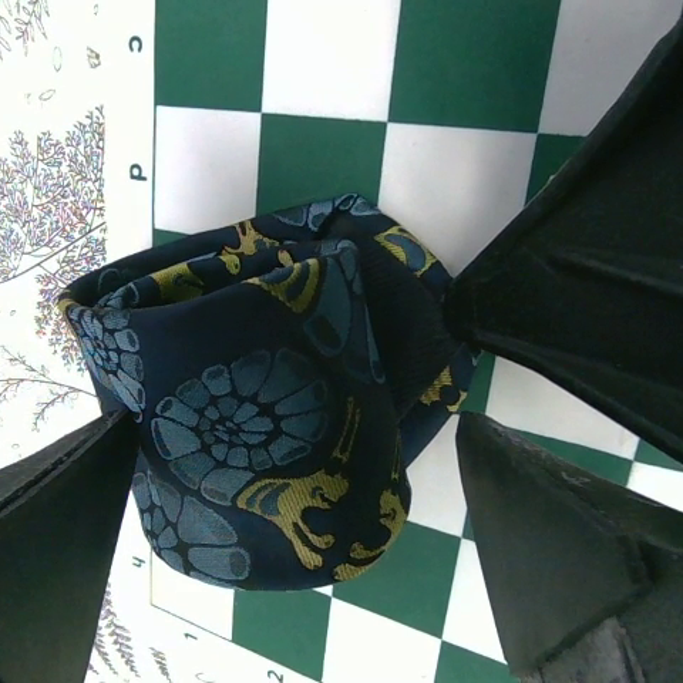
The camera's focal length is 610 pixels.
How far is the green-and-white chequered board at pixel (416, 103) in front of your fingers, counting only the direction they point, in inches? about 2.5 in
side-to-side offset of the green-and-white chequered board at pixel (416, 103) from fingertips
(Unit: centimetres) right 3.0 cm
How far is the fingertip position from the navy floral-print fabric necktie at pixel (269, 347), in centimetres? about 3.7 cm
